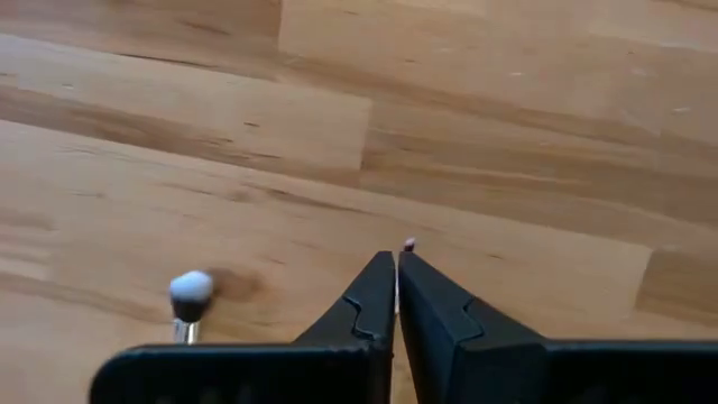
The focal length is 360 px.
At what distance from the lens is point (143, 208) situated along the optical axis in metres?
0.195

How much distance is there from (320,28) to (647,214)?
0.175m

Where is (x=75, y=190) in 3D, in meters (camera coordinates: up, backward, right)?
(0.007, -0.197, -0.157)

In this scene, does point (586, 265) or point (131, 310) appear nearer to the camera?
point (586, 265)

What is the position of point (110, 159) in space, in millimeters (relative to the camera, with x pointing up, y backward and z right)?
(23, -192, -134)

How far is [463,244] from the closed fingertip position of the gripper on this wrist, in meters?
0.080

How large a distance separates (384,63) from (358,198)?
0.211 feet

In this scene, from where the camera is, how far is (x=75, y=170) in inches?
7.69

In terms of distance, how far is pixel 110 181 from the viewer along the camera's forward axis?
7.64 inches

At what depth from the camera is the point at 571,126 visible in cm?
16.5

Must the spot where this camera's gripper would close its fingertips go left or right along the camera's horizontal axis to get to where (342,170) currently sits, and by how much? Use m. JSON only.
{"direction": "left", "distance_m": 0.021}

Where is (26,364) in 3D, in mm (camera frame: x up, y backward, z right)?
(-97, -221, -205)

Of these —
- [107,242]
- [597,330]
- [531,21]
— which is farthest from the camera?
[107,242]

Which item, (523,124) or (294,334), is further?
(294,334)

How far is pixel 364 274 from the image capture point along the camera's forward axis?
88 millimetres

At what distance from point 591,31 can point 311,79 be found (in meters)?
0.126

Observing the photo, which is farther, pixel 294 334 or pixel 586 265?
pixel 294 334

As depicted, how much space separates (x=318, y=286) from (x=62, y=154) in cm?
15.5

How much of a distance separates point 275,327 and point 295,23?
6.09 inches

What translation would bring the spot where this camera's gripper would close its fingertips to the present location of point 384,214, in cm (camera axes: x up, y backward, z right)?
(1.3, -7.2, 0.0)

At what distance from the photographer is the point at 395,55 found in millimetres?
168

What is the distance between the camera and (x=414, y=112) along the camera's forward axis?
0.172 m

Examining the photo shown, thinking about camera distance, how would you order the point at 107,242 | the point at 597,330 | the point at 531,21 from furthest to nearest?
the point at 107,242 > the point at 597,330 > the point at 531,21

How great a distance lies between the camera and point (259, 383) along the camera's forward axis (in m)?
0.036

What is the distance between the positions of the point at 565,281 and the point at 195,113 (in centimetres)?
20.1

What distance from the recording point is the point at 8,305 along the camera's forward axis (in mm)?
215

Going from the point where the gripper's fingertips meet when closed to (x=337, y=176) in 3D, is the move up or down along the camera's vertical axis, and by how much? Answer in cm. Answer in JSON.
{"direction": "up", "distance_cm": 3.2}
